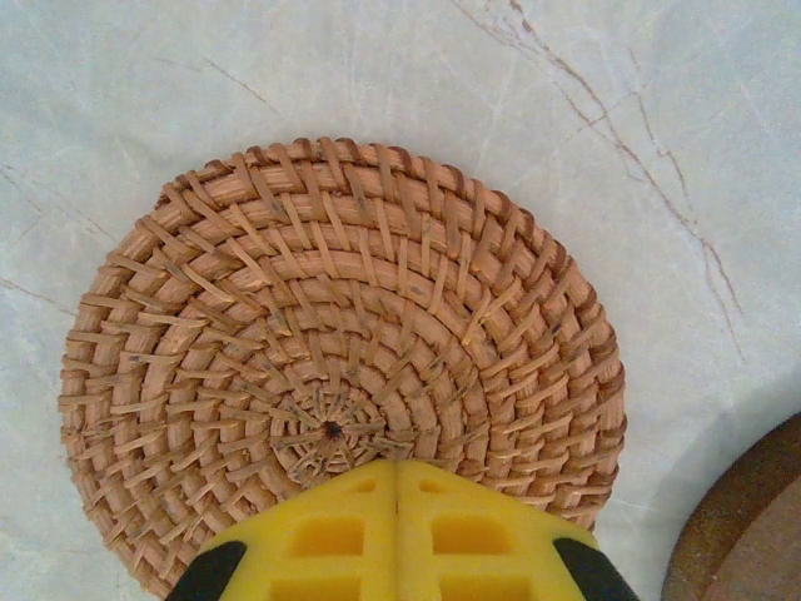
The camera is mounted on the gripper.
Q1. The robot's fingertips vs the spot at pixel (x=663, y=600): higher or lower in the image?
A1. higher

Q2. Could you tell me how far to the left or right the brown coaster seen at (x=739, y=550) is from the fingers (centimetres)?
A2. right 6.4

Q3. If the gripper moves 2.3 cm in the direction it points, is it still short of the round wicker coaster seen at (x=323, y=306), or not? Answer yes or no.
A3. no

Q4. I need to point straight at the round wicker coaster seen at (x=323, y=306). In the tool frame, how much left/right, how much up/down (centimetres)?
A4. left 1.3; up 3.4

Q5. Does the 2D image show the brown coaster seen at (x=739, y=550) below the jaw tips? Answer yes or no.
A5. yes

